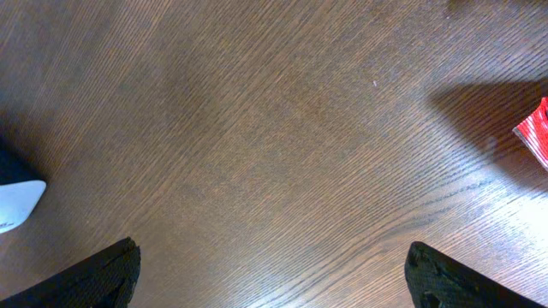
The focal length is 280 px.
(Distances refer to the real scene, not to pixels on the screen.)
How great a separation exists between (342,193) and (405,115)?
3.12 inches

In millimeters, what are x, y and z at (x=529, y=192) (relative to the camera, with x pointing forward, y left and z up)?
(203, -191, -29)

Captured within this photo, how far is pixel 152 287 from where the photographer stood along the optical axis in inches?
12.09

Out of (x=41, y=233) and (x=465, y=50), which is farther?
(x=41, y=233)

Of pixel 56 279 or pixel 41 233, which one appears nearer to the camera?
pixel 56 279

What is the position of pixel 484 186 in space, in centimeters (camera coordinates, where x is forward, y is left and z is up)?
(20.9, -16.2, -2.6)

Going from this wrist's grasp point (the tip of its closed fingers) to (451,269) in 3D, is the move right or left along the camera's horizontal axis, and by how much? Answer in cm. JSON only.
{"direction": "right", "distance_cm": 4.8}

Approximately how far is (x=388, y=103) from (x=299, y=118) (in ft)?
0.225

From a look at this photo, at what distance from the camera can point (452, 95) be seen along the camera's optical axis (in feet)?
0.652

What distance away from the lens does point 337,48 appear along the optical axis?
0.208m

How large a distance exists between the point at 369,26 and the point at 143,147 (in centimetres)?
22.2

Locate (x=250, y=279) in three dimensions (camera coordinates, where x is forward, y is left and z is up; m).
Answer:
(0.276, 0.021, -0.126)

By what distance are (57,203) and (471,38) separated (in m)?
0.416

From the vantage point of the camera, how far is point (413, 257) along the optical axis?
9.0cm

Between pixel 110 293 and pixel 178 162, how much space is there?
0.618ft

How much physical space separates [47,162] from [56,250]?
0.363 feet

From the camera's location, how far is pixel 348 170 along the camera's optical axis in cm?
22.8

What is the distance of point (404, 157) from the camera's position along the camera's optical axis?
0.216 meters

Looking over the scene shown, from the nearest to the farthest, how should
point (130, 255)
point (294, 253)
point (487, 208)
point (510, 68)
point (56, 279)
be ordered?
point (56, 279), point (130, 255), point (510, 68), point (487, 208), point (294, 253)

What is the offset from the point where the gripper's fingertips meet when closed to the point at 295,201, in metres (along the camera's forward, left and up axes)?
(0.150, -0.022, -0.008)

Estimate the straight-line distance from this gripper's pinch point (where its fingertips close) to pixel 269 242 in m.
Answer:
0.173

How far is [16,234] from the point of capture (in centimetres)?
33.4

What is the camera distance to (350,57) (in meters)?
0.207

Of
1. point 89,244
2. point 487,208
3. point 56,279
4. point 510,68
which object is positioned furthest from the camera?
point 89,244

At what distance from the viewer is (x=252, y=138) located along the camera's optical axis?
9.42 inches

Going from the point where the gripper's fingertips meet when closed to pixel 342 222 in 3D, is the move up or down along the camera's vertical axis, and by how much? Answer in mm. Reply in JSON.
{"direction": "down", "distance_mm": 26}

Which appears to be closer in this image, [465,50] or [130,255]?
[130,255]
